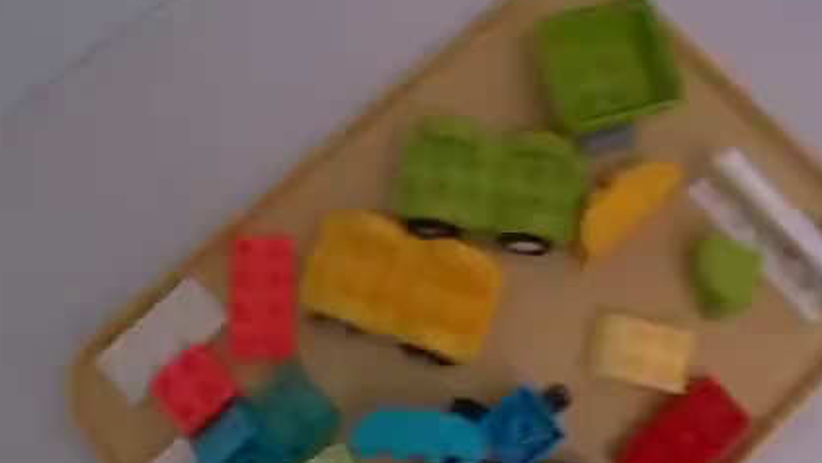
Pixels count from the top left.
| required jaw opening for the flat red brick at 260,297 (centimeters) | 3.3 |
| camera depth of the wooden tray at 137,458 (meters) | 0.378 |
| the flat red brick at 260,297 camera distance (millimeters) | 392 |
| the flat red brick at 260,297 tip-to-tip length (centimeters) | 6.6 |
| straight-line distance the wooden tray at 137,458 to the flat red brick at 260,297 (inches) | 3.9 |
